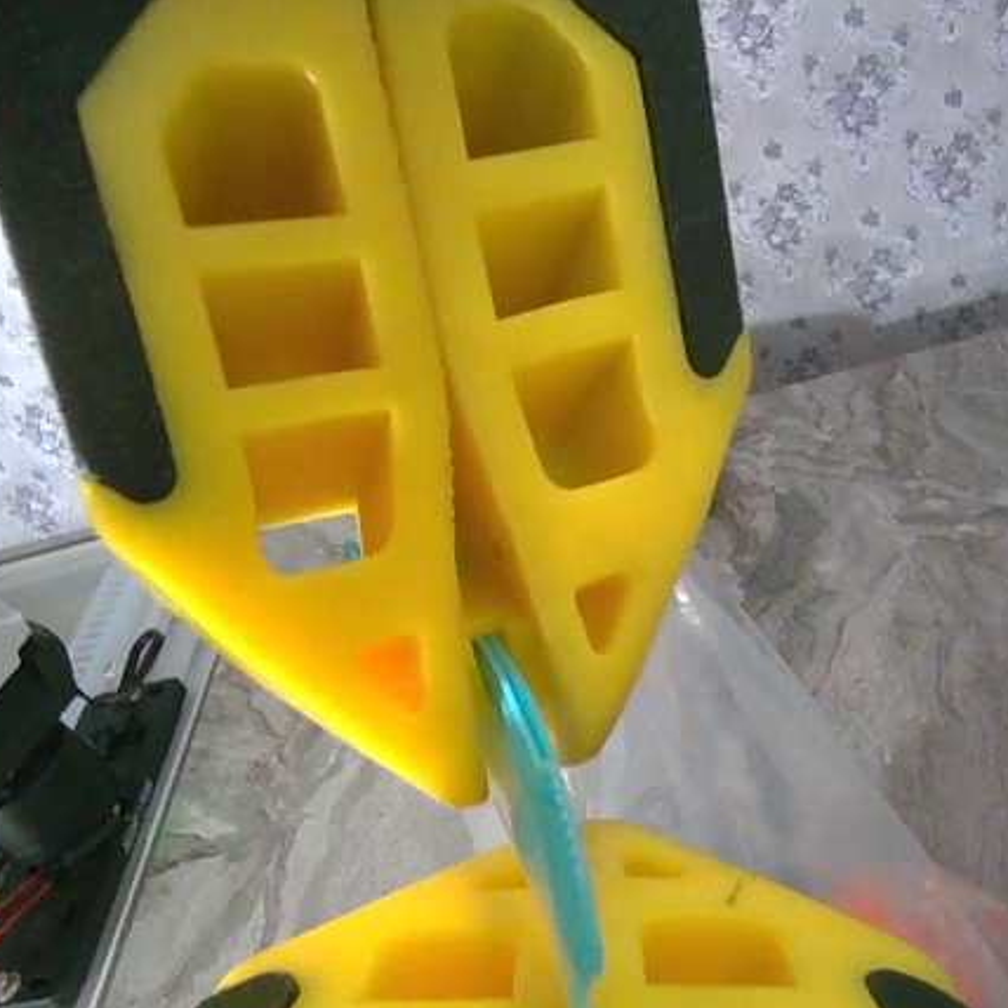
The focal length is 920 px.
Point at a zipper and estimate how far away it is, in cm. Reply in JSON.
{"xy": [547, 841], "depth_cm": 6.8}
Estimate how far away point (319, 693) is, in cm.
6.7
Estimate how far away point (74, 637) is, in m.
0.661
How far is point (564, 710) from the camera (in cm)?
7.5
